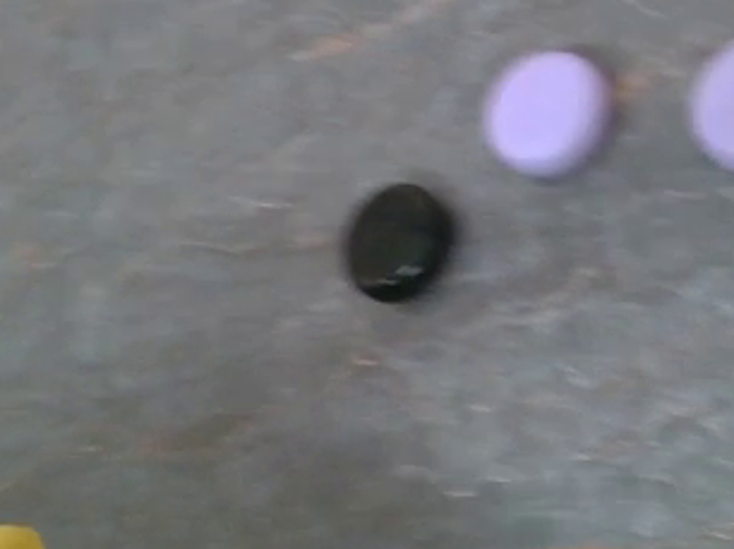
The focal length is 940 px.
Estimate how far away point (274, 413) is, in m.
0.398
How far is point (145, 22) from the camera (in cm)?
56.0
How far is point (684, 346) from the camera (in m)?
0.310
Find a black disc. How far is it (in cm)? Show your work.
Pixel: (401, 231)
Edges: (365, 291), (429, 195)
Size in pixels = √((429 − 365)² + (291 − 195)²) = 115 px
Physical size ≈ 4.5 cm
Distance from the camera = focal length × physical size ÷ size in pixels = 940 × 4.5 ÷ 115 = 36.8 cm
